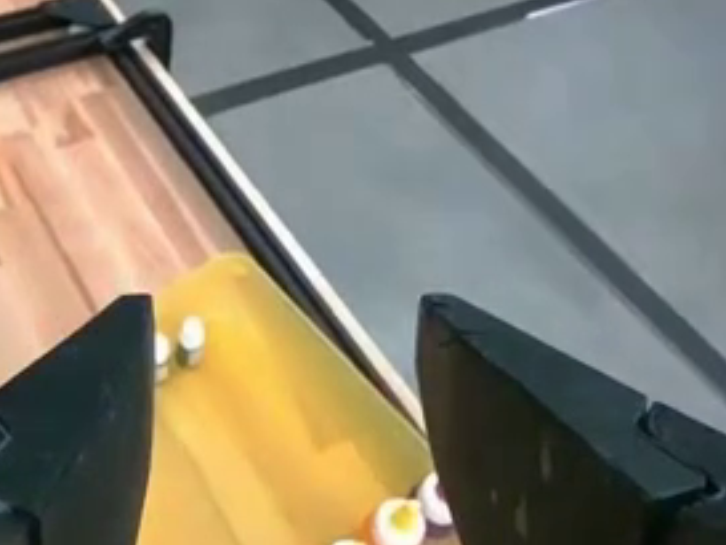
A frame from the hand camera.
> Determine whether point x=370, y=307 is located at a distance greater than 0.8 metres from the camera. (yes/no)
yes
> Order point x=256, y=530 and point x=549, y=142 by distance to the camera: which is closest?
point x=256, y=530
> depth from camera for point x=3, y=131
about 0.73 metres
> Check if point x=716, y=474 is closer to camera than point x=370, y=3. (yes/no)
yes
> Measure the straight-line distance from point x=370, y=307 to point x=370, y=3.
about 1.07 metres
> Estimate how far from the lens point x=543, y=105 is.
about 2.35 metres
